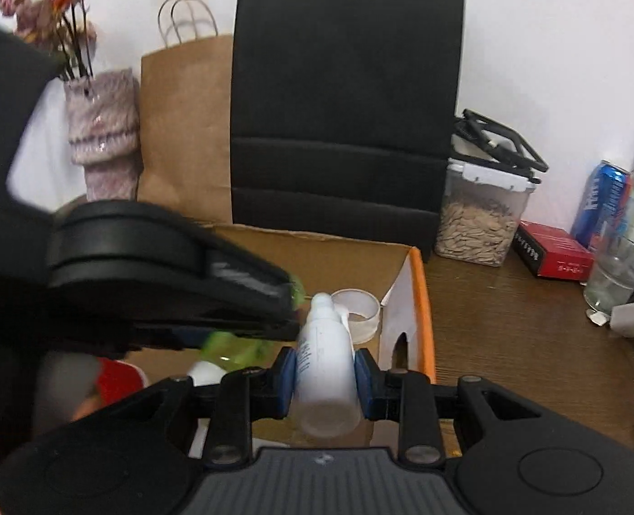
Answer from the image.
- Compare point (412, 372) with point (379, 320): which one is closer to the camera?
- Point (412, 372).
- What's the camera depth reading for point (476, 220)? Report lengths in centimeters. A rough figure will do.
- 36 centimeters.
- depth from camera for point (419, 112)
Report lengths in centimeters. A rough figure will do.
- 31 centimeters.
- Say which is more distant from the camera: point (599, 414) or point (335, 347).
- Point (599, 414).
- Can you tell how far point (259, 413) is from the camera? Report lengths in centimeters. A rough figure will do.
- 9 centimeters.
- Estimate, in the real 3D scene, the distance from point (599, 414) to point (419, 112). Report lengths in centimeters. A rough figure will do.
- 34 centimeters.
